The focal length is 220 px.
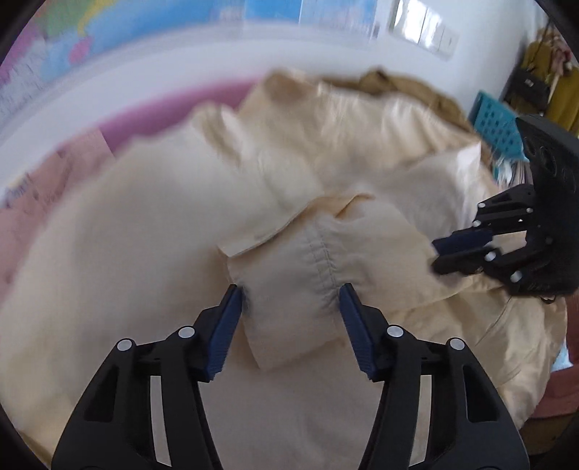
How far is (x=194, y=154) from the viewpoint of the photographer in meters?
0.184

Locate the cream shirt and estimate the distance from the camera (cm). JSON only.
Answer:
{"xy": [144, 260], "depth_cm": 14.1}

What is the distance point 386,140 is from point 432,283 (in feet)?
0.571

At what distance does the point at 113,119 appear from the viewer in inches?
7.12

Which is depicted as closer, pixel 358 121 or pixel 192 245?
pixel 192 245

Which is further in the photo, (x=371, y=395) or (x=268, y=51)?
(x=268, y=51)

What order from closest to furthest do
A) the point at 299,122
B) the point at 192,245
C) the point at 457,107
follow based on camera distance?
the point at 192,245
the point at 299,122
the point at 457,107

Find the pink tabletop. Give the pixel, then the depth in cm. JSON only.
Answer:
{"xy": [152, 115], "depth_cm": 20.3}

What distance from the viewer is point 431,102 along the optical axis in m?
0.259

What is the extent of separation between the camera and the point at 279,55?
0.229 metres

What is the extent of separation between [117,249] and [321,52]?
34.7 cm

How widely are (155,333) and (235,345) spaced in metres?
0.059

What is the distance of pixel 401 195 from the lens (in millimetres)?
222

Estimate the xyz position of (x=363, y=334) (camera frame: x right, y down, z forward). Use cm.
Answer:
(2.9, 4.1, 8.0)

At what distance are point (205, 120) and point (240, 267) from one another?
168 millimetres

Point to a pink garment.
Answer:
(32, 202)

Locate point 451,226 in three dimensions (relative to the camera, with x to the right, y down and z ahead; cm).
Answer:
(17.5, -0.7, 19.6)

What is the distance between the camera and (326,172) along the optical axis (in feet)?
0.747

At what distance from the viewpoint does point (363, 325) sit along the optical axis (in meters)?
0.084

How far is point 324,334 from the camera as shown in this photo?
12.8cm
